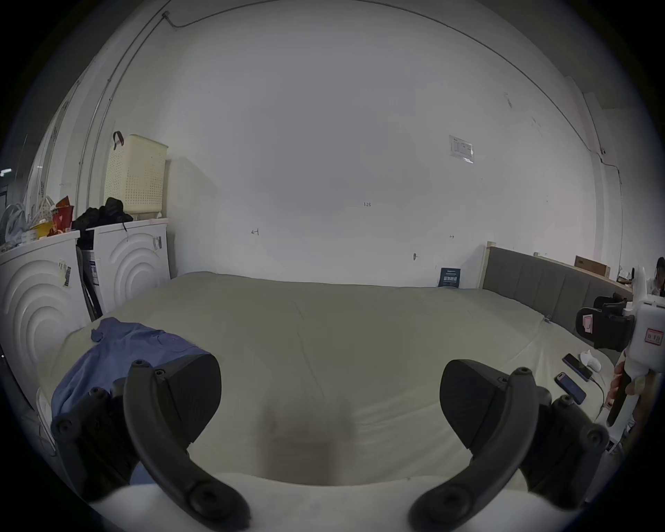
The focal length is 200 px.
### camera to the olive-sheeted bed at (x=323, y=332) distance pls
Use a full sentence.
The olive-sheeted bed at (x=323, y=332) lies at roughly 59.7 cm from the camera.

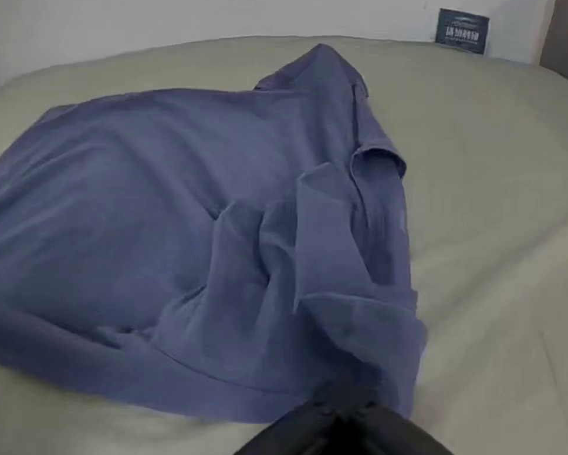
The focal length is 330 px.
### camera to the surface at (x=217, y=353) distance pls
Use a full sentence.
The surface at (x=217, y=353) lies at roughly 18.0 cm from the camera.

